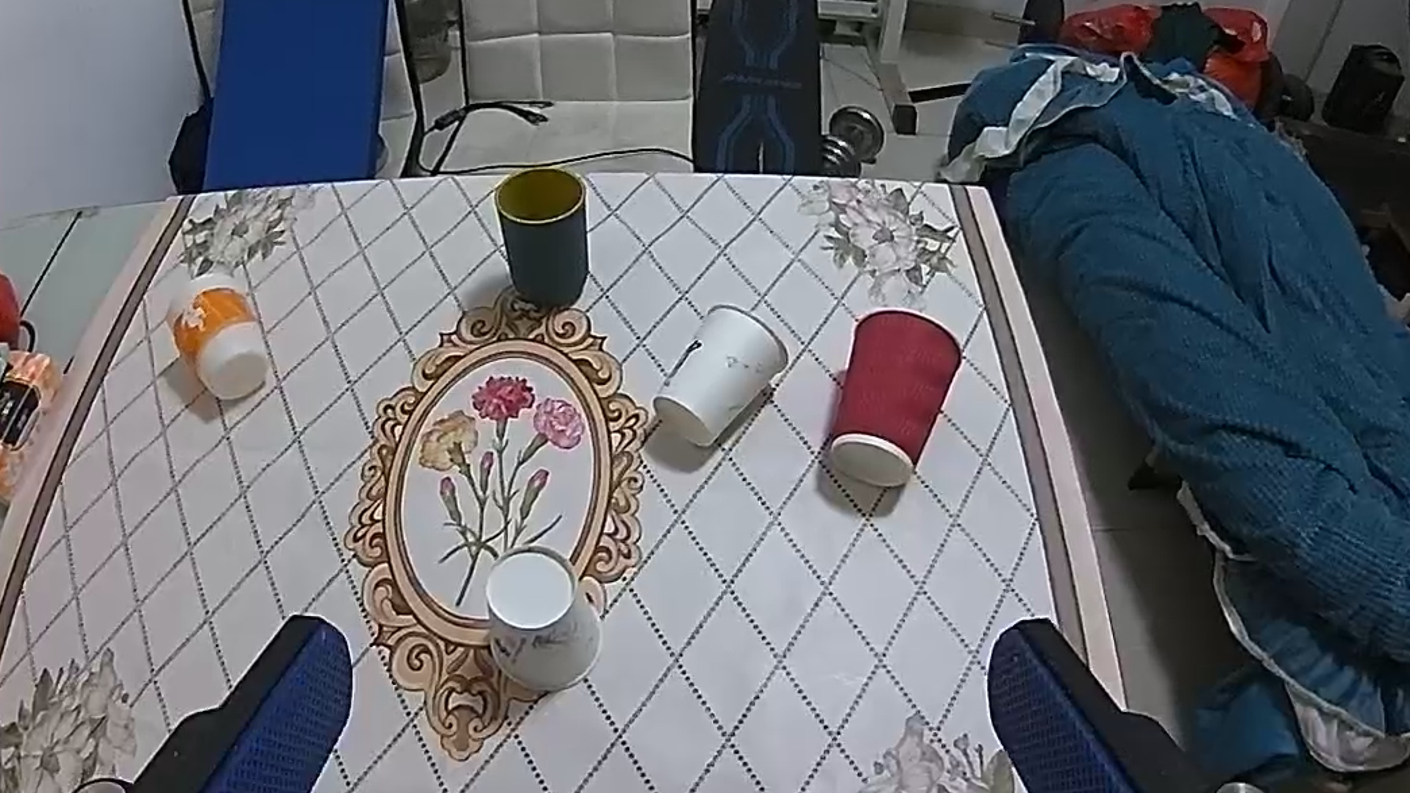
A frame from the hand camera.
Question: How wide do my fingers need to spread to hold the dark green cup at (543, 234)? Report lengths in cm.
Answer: 6.8

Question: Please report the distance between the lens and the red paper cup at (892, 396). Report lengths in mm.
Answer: 606

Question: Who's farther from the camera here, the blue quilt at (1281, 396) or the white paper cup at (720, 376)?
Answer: blue quilt

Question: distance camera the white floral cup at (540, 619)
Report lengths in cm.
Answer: 46.8

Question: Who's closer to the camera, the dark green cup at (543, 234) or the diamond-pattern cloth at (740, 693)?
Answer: diamond-pattern cloth

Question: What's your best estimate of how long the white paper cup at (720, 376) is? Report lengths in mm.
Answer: 118

